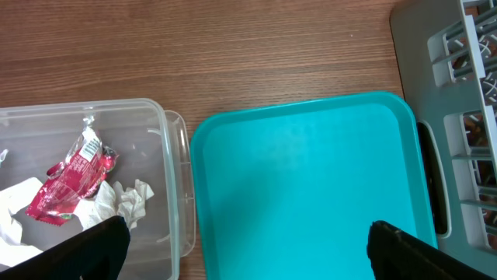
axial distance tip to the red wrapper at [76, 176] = 18 cm
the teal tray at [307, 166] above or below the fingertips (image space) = above
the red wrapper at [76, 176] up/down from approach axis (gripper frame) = down by 10 cm
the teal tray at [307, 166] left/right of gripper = right
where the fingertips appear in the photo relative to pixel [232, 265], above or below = above
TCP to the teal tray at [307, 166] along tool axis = 22 cm
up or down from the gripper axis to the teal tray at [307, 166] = down
